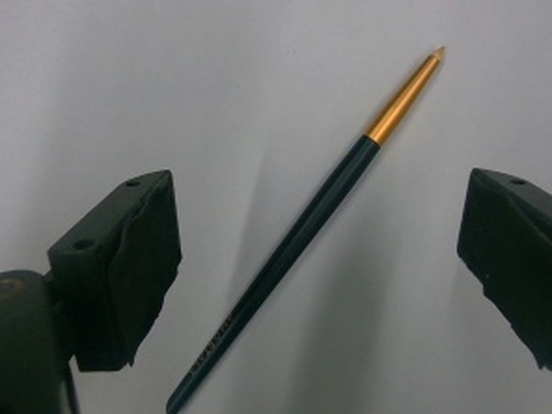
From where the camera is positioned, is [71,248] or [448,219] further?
[448,219]

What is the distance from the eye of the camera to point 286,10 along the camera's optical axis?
0.463 ft

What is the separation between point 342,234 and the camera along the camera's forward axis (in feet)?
0.45

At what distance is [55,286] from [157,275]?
25 millimetres

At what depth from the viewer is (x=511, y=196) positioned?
8.4 centimetres

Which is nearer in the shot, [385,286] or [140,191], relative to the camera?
[140,191]

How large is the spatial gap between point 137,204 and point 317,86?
3.17 inches

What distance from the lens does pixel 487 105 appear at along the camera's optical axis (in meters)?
0.14

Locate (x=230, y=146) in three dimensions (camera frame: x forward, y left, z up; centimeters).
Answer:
(14.0, 1.5, 2.1)

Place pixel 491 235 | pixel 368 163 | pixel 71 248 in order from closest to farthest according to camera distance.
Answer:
pixel 71 248 < pixel 491 235 < pixel 368 163

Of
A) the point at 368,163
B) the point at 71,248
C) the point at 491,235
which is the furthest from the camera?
the point at 368,163

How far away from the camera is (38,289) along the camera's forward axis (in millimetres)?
69

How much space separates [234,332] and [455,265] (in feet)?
0.26

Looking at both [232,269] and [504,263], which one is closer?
[504,263]

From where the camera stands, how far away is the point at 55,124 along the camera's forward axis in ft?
0.46

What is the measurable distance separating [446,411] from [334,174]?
0.292 ft

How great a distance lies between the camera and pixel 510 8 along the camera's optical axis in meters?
0.14

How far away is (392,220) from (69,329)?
0.334ft

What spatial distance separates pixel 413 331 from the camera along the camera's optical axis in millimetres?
135

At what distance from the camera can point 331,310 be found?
136mm

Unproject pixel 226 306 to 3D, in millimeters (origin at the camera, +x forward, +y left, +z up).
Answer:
(137, 17, -34)

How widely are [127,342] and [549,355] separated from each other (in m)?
0.08

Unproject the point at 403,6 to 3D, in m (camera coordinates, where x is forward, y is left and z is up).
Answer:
(0.140, -0.045, 0.070)
